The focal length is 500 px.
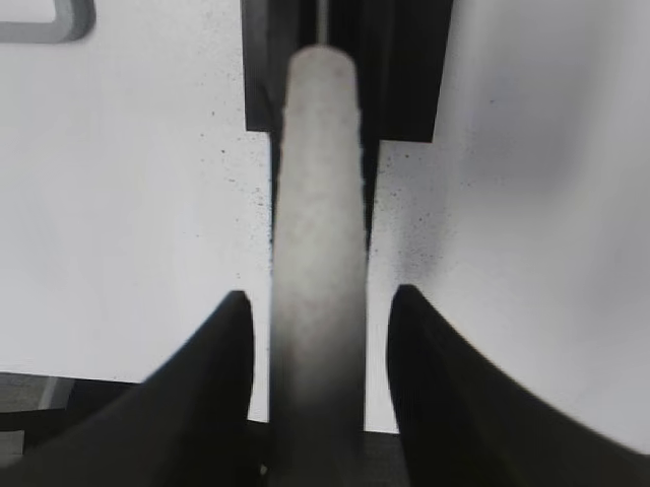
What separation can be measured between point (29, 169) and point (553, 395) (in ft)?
0.973

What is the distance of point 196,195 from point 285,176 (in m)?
0.167

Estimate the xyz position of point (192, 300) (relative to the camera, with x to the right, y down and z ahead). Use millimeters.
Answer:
(-72, 41, 266)

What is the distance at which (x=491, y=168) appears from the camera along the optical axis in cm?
22.1

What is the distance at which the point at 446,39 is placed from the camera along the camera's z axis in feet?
0.630

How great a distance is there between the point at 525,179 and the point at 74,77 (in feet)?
0.653

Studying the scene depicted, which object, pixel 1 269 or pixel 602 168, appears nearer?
pixel 602 168

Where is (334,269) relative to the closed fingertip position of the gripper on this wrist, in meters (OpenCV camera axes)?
(0.002, -0.018, -0.042)

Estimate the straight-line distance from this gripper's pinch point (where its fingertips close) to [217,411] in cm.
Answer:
3.9

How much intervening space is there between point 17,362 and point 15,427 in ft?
0.742

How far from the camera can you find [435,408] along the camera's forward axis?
82 mm

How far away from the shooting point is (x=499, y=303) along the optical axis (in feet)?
0.840

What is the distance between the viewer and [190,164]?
228 mm

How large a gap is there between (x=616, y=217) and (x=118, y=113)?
0.228 meters

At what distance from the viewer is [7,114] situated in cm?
22.1

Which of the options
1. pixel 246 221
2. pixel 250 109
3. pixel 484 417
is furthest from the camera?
pixel 246 221

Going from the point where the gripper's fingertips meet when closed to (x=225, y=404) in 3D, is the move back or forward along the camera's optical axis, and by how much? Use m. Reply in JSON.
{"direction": "back", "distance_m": 0.029}

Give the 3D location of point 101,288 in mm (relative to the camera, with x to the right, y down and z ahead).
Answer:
(-119, 34, 265)

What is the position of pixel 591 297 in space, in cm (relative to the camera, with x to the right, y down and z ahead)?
(13.2, 3.7, 25.1)

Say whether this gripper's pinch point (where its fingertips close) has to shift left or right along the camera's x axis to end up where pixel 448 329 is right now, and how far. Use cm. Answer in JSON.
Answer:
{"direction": "right", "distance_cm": 2.5}

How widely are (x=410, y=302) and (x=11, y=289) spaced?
24.7cm

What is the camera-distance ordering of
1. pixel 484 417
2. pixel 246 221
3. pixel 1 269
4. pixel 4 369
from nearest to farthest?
pixel 484 417 → pixel 246 221 → pixel 1 269 → pixel 4 369

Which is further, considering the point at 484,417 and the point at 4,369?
the point at 4,369

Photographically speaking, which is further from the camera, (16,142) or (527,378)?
(527,378)

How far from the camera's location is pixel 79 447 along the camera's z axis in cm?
6.3

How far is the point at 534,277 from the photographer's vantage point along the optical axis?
9.73 inches

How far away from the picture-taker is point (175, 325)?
27.5 cm
